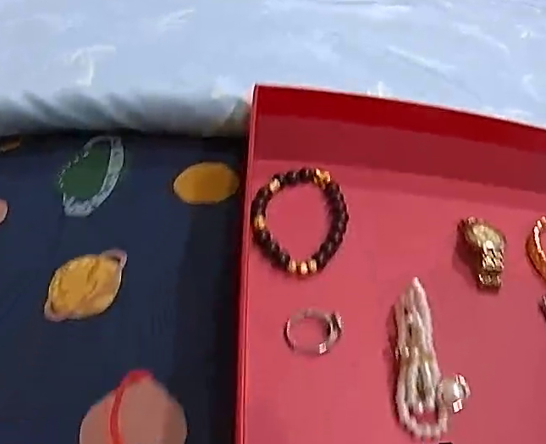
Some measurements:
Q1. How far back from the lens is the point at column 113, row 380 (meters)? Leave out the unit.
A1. 0.192

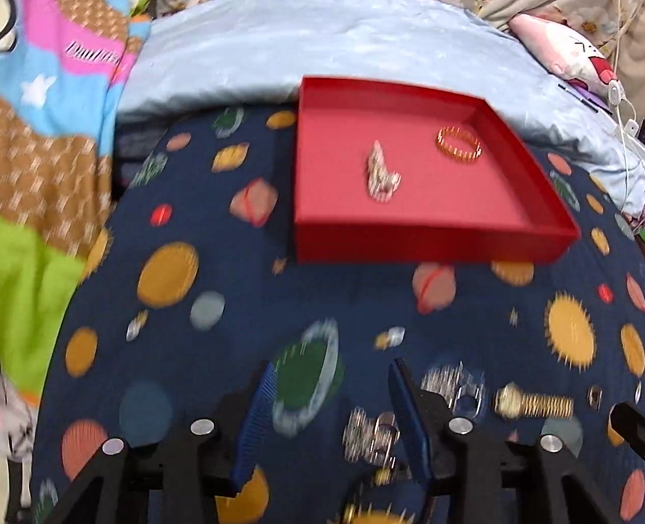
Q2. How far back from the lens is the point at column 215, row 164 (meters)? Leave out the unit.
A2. 0.302

